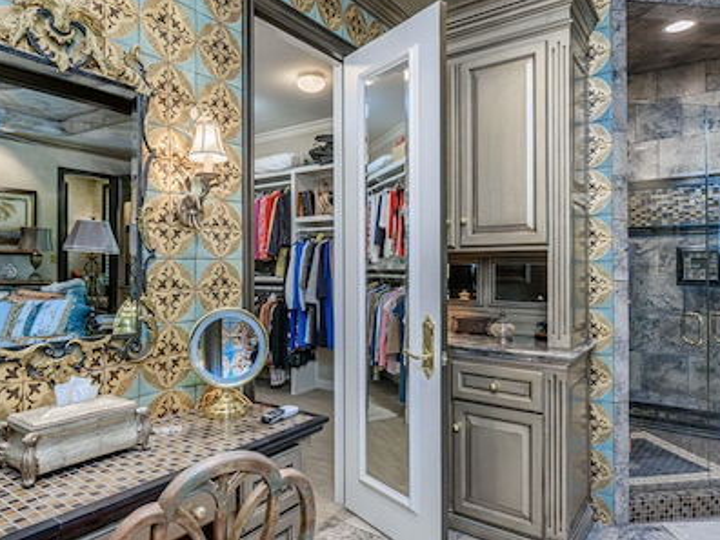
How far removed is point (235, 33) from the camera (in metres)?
2.03

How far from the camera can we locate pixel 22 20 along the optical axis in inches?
54.8

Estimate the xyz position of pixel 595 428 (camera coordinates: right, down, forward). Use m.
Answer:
(1.17, 0.79, 2.59)

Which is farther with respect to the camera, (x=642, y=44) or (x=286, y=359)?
(x=286, y=359)

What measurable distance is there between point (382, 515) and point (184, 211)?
5.42 feet

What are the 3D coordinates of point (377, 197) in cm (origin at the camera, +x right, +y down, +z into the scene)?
(8, -35, 246)

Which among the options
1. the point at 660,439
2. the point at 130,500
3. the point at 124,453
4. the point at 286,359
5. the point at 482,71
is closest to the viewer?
the point at 130,500

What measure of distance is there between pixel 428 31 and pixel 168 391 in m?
1.72

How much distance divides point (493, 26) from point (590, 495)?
2.31m

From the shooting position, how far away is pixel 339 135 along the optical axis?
8.72 feet

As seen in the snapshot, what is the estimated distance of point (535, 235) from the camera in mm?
2357

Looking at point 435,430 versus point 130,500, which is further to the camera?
point 435,430

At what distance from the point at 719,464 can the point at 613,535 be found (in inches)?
38.9

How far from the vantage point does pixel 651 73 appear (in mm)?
3904

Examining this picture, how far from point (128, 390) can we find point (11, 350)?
0.38 meters

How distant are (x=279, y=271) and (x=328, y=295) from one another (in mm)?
663

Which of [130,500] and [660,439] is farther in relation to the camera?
[660,439]

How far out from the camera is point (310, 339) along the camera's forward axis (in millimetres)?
4404

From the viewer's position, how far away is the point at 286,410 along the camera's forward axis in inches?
69.1

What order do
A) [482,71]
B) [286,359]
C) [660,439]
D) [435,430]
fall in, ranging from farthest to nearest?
[286,359] → [660,439] → [482,71] → [435,430]

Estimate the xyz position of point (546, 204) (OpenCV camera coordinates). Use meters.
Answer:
(0.83, -0.29, 2.33)

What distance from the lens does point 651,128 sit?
383 centimetres

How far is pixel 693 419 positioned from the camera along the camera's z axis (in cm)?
342
